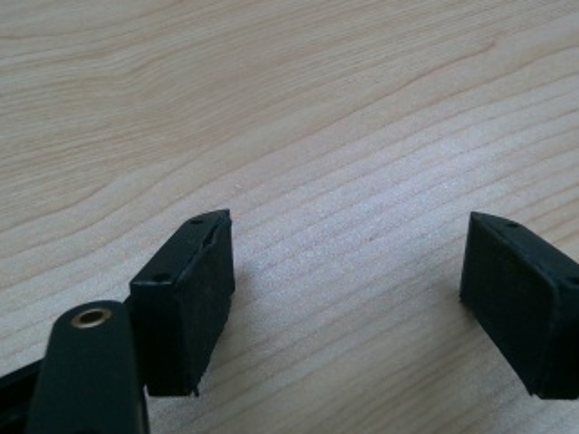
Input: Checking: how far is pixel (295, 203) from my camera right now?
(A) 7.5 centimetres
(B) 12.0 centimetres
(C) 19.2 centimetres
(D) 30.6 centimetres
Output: B
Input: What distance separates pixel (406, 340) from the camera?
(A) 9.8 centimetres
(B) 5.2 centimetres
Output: A
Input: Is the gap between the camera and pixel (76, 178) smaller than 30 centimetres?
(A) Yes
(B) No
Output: A
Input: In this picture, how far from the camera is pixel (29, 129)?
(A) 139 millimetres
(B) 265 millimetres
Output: A
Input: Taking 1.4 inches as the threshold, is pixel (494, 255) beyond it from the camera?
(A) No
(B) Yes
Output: B
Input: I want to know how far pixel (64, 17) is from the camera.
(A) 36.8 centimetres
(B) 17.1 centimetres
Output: B
